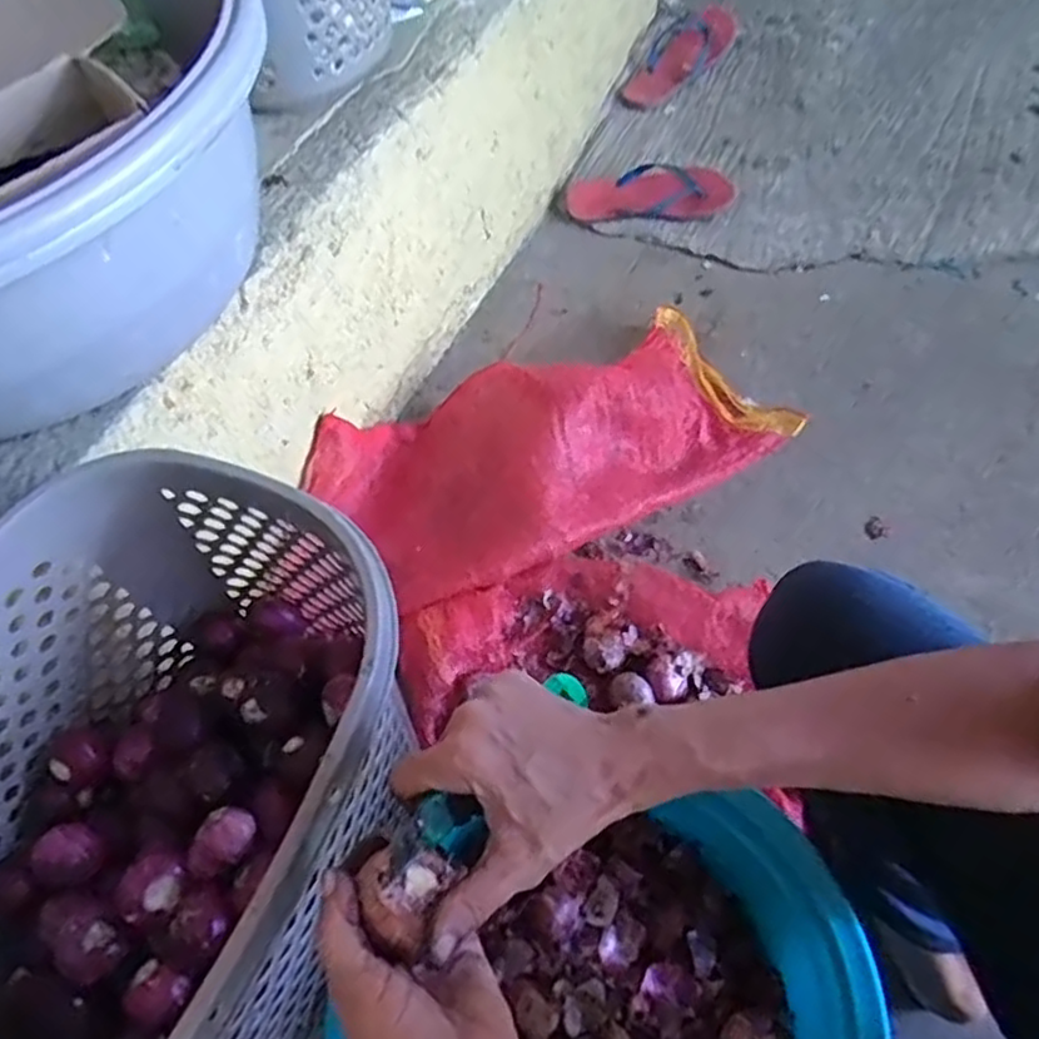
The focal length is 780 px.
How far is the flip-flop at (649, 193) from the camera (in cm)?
131.7
